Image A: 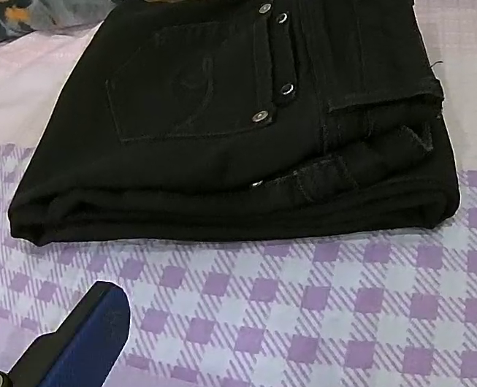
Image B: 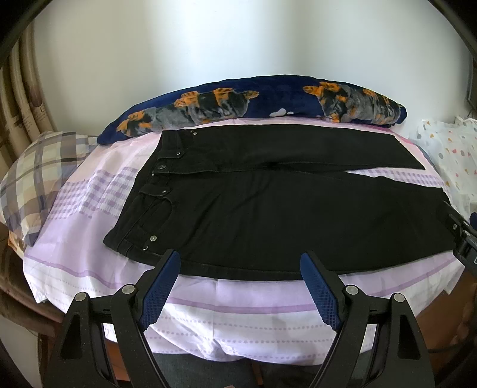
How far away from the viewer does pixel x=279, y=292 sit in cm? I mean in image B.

18.3

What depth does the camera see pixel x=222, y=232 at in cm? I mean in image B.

23.7

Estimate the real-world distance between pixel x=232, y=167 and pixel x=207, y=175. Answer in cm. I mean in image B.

4.9

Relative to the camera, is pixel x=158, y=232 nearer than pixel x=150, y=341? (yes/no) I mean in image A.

no

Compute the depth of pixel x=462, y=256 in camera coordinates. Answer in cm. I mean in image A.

19.6

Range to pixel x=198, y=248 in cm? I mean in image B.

22.0

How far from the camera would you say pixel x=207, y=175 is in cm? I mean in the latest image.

31.3

